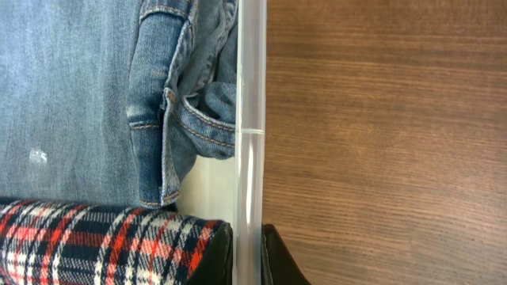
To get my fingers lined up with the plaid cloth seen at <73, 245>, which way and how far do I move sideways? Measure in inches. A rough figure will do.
Left by 3 inches.
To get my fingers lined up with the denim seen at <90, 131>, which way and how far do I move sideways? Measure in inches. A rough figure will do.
Left by 4 inches.
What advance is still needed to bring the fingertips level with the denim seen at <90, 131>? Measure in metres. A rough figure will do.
0.07 metres.
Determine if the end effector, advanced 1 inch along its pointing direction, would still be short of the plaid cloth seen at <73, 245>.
Nope.
